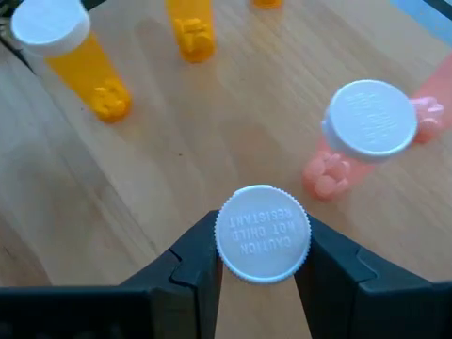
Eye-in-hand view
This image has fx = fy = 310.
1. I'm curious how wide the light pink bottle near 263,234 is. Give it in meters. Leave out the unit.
0.026
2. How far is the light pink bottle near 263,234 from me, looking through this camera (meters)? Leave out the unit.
0.081
